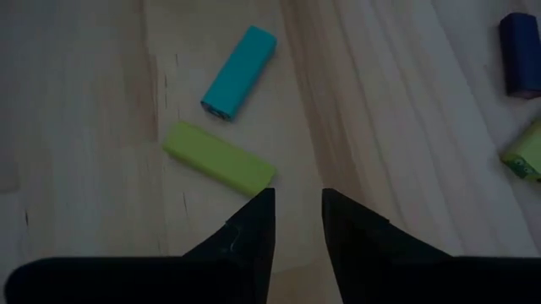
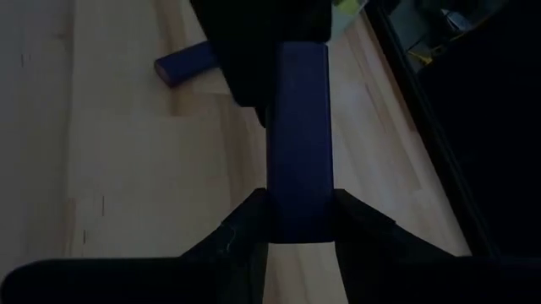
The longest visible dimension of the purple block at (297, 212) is 7.3 centimeters.
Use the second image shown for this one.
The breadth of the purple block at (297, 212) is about 2.3 centimeters.
